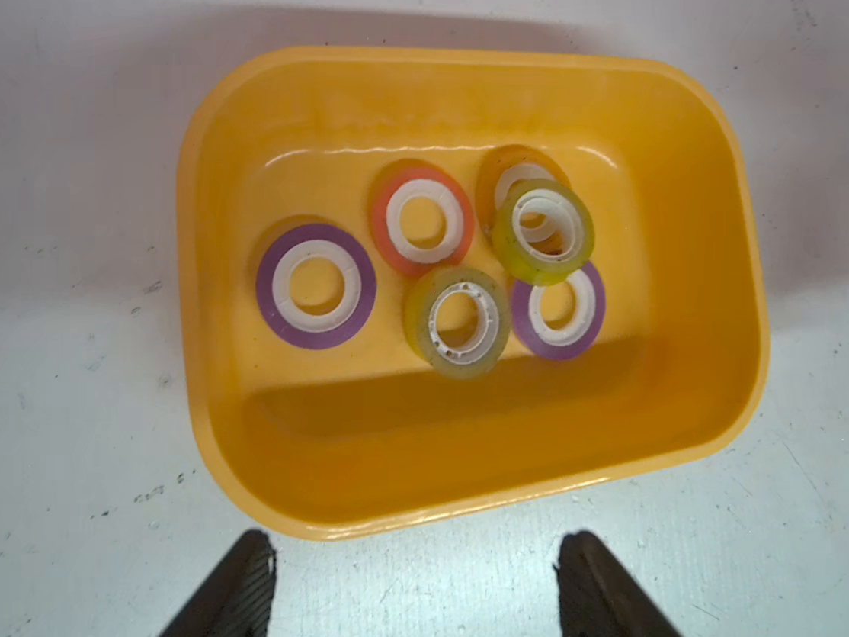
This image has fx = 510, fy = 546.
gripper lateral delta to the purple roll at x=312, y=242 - left by 2 in
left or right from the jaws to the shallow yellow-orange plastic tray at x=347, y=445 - left
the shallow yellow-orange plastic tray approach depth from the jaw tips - 5 in
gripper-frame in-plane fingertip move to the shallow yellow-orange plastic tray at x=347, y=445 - left by 1 in; down by 3 in
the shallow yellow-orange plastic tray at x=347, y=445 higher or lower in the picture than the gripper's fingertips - higher
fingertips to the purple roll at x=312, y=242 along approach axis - 6 in
